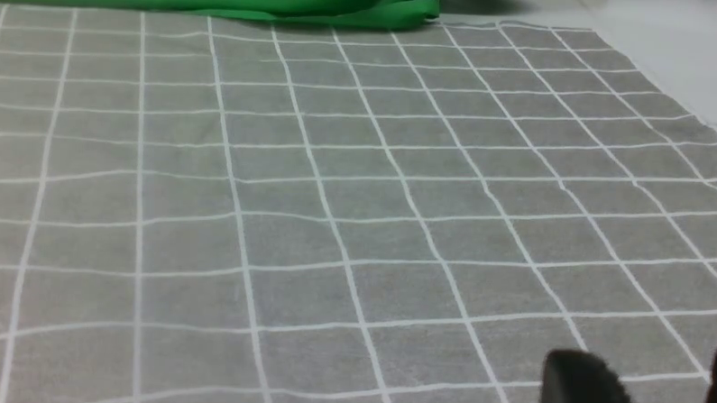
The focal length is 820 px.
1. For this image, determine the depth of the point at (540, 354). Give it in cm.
32.6
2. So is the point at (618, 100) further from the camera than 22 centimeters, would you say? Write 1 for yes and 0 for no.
1
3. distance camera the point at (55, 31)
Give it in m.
0.537
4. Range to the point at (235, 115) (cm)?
46.8
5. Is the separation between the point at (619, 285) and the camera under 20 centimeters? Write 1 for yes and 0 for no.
0
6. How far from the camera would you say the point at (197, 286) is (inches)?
13.4
